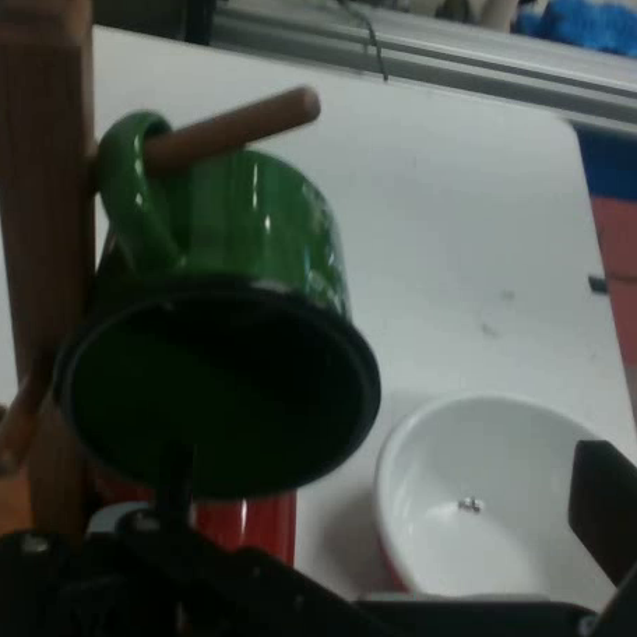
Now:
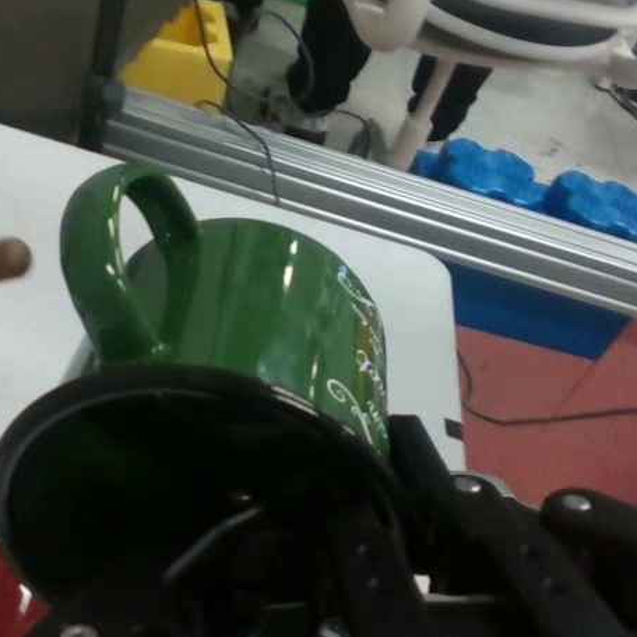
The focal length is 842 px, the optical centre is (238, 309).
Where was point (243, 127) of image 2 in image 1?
[343, 6]
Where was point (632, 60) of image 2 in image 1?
out of view
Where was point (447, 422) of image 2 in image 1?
[591, 279]
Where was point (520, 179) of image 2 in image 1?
[631, 31]
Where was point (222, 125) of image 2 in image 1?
[322, 6]
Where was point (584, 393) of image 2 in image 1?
out of view
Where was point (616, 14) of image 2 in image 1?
out of view
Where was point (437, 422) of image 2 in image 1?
[581, 280]
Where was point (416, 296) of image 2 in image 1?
[546, 158]
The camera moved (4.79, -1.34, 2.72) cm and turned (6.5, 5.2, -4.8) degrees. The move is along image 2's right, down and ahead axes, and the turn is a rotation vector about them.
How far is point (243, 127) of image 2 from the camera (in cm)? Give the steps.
Match in image 1: (343, 6)
Lens distortion: small
With the camera's turn undone = (343, 6) rotated by (-6.5, -5.2, 4.8) degrees = (284, 118)
Parallax in x = 284 − 243 = 41 px
Pixels from centre = 284 − 238 = 46 px
Depth = (focal length × move right − pixels from centre × move ahead) ÷ parallax = (842 × 4.79 − 46 × 2.72) ÷ 41 = (4033.18 − 125.12) ÷ 41 = 3908.06 ÷ 41 = 95.3 cm
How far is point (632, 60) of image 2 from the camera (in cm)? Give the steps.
Match in image 1: out of view, so can't triangulate
Estimated depth ≈ 133.3 cm
